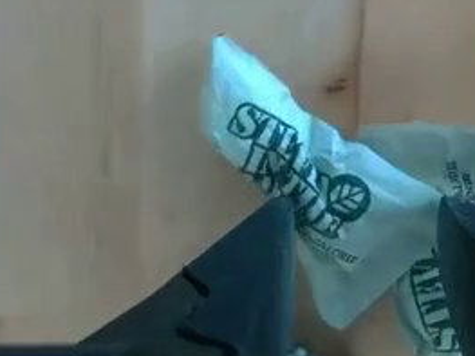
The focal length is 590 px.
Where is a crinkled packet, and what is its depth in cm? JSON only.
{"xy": [365, 206], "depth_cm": 10.1}
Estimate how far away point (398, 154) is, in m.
0.103
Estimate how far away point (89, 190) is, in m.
0.119
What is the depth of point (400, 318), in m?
0.109
